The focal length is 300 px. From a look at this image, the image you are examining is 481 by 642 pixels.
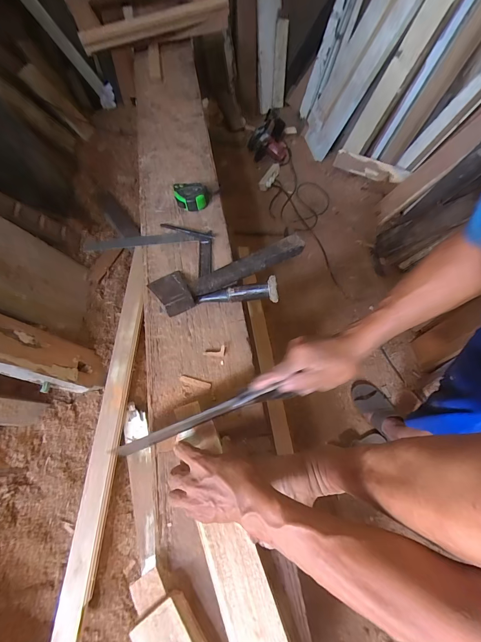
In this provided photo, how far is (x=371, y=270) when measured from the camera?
1506mm

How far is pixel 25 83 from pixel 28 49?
357 millimetres

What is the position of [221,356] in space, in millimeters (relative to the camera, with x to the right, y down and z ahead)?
(-37, 68, 568)

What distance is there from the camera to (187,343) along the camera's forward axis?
1.903ft

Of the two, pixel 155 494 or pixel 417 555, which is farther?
pixel 155 494

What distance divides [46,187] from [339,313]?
1.37 metres

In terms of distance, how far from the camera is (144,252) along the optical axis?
2.259 ft

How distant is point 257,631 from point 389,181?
2123mm

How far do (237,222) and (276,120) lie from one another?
3.014 ft

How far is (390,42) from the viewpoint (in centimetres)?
167.9

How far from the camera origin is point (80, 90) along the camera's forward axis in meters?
1.59

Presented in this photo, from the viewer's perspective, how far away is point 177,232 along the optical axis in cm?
69.3

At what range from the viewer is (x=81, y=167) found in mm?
1367

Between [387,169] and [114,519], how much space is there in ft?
7.33

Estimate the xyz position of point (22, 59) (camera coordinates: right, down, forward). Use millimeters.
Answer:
(-1084, -1300, 1499)

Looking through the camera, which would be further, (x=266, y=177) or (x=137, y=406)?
(x=266, y=177)

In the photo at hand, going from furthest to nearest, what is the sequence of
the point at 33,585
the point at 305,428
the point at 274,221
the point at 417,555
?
the point at 274,221, the point at 305,428, the point at 33,585, the point at 417,555

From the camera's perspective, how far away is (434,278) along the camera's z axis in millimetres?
394

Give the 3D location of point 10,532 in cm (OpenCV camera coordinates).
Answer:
(-62.0, 56.8, 81.0)

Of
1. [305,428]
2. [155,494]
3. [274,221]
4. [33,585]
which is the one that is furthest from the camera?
[274,221]

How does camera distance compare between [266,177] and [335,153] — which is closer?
[266,177]

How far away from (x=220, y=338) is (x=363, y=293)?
3.523 feet

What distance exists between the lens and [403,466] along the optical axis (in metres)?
0.31
